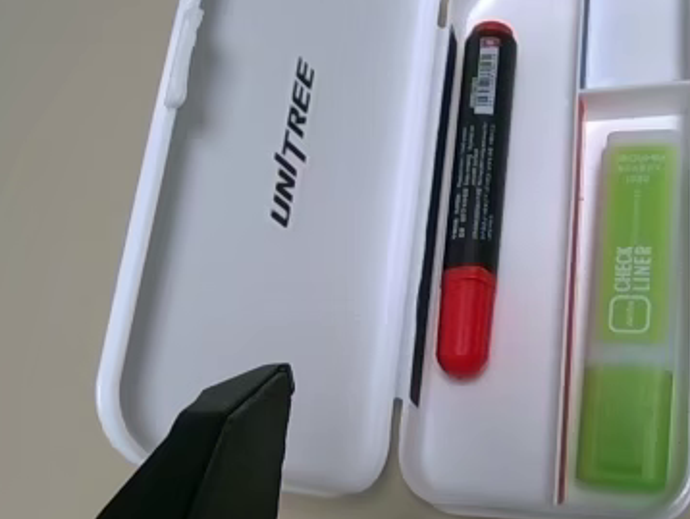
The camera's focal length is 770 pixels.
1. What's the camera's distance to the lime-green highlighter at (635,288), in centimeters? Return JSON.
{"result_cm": 23.1}
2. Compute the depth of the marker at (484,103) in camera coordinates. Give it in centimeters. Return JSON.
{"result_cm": 25.5}
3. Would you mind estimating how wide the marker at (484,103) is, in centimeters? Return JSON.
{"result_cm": 1.7}
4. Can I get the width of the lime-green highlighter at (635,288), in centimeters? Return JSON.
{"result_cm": 2.4}
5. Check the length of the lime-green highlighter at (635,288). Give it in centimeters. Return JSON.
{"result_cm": 11.3}
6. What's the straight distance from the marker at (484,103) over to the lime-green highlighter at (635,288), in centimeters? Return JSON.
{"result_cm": 8.1}
